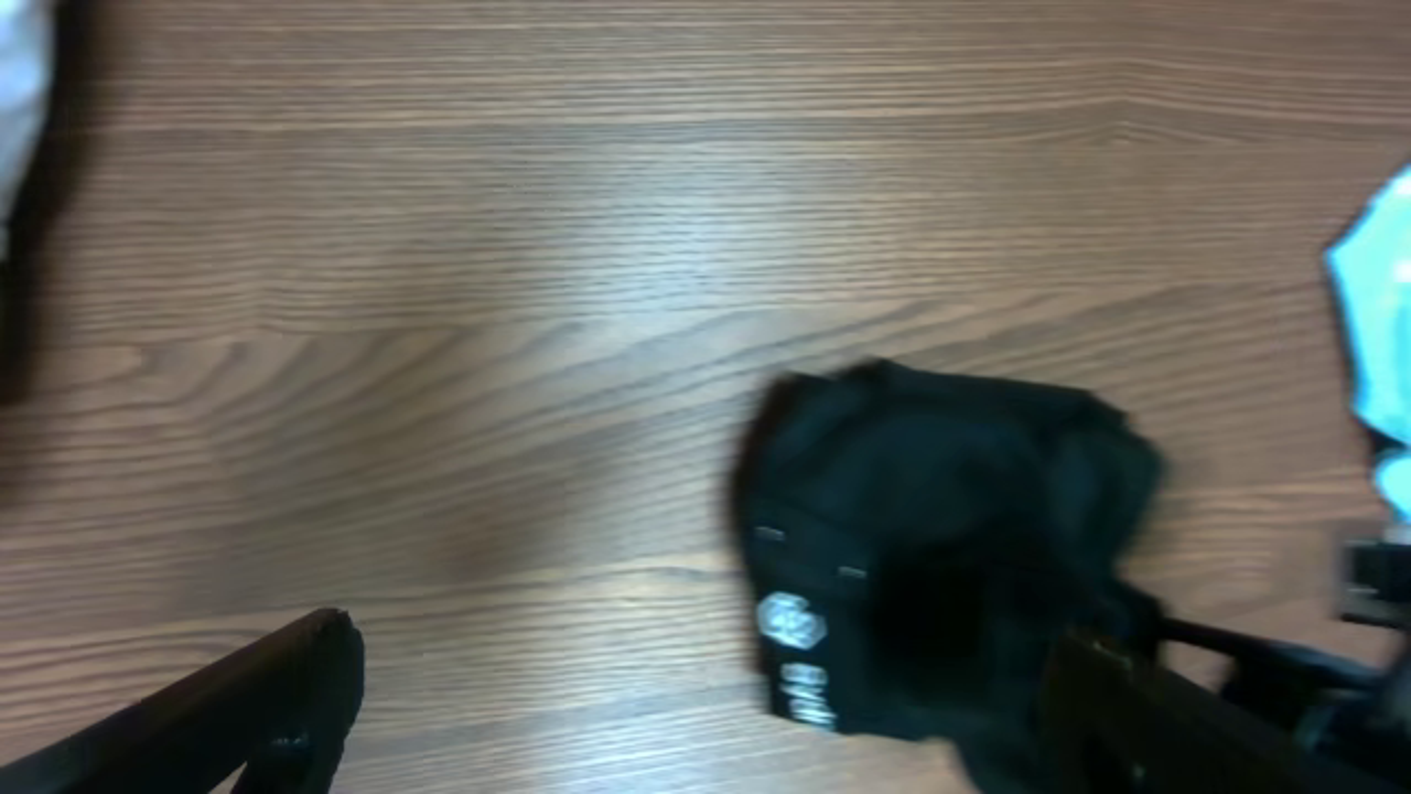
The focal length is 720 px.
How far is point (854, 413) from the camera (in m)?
0.358
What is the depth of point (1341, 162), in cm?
42.3
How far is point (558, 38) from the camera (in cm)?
32.8
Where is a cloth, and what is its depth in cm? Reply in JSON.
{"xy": [942, 492], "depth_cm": 37.0}
